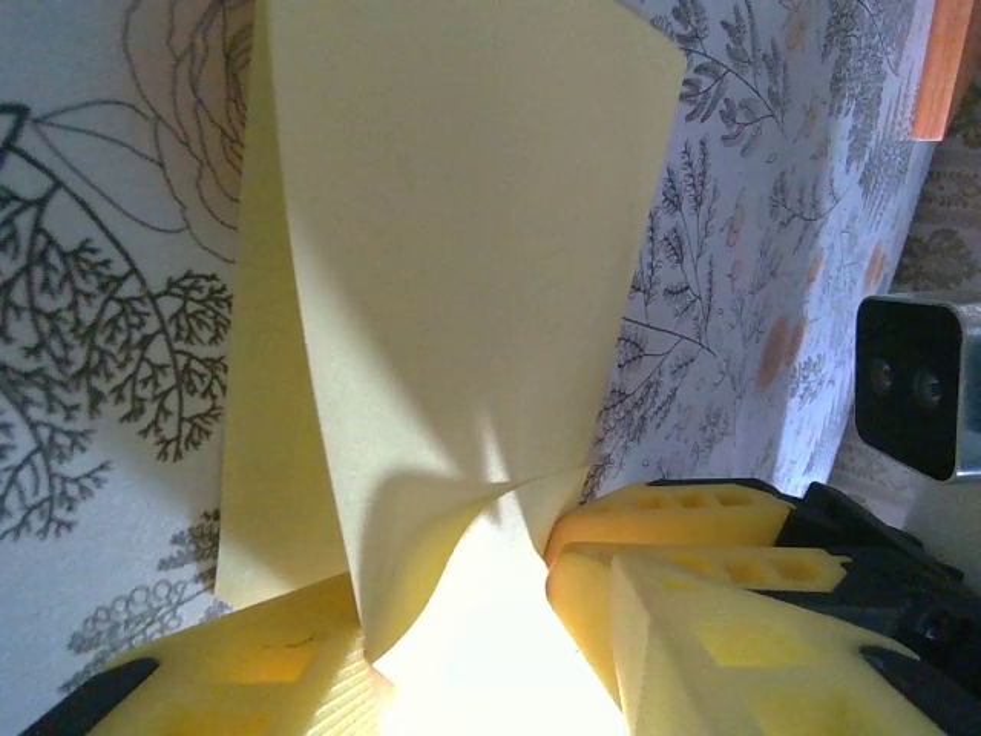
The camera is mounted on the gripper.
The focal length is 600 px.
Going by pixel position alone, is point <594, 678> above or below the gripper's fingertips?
below
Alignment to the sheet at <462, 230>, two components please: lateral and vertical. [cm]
left by 0.7 cm; up by 4.9 cm
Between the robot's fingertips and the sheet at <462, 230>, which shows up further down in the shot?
the robot's fingertips
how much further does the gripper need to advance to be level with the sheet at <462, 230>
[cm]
approx. 3.0 cm
